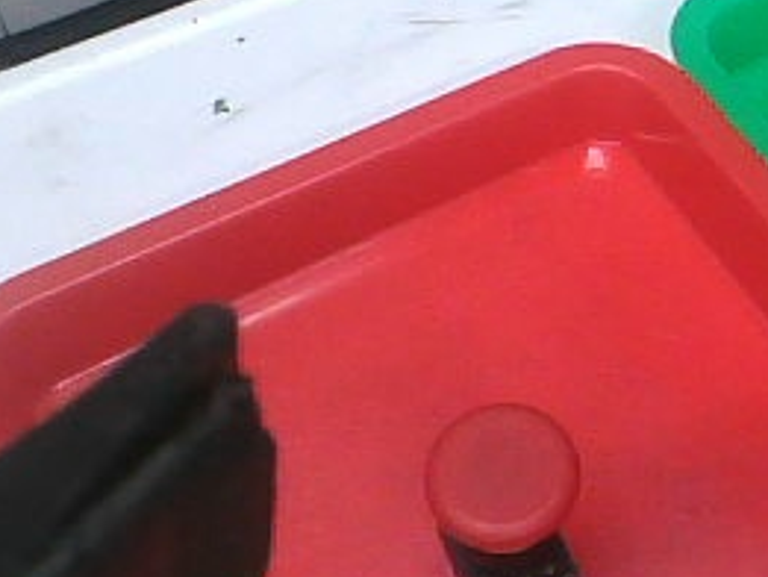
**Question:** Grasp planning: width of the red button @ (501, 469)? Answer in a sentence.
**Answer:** A grasp on the red button @ (501, 469) requires a jaw opening of about 4 centimetres.

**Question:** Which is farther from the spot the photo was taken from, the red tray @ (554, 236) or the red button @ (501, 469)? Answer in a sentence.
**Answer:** Of the red tray @ (554, 236) and the red button @ (501, 469), the one farther from the camera is the red tray.

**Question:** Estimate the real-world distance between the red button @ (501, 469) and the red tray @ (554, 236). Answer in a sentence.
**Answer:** Measured in 3D, the distance from the red button @ (501, 469) to the red tray @ (554, 236) is 15 centimetres.

